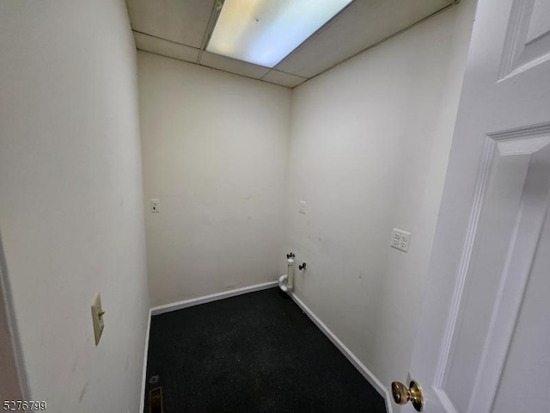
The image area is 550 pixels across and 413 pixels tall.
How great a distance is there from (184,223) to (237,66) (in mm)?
1568

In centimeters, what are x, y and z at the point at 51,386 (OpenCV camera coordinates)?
(-38, 31, 36)

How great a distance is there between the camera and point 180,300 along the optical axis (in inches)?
90.5

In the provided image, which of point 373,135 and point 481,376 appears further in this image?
point 373,135

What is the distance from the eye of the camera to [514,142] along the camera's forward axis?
1.35 ft

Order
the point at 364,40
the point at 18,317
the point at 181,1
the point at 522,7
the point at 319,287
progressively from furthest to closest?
the point at 319,287
the point at 364,40
the point at 181,1
the point at 522,7
the point at 18,317

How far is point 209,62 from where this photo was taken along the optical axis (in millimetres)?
1892

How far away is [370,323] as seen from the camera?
5.27 ft

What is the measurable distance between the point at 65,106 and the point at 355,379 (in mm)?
2186

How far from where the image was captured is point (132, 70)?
4.87ft

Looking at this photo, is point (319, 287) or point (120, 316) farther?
point (319, 287)

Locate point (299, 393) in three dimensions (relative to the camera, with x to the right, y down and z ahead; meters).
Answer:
(0.17, 1.31, 1.50)

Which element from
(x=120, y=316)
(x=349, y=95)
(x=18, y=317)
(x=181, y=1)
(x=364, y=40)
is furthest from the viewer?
(x=349, y=95)

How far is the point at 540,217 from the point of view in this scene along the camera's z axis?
1.21 ft

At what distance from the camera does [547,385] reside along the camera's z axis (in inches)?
13.5

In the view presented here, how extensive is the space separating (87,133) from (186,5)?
1.12m

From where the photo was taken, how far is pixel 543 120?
37cm

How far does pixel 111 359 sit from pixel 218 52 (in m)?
2.02

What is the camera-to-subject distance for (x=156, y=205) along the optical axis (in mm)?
2014

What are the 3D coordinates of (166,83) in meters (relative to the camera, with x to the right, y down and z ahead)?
(-0.95, -1.08, 1.87)

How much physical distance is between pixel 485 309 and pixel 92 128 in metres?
1.13

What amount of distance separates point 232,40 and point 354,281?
206cm

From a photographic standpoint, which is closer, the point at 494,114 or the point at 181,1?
the point at 494,114
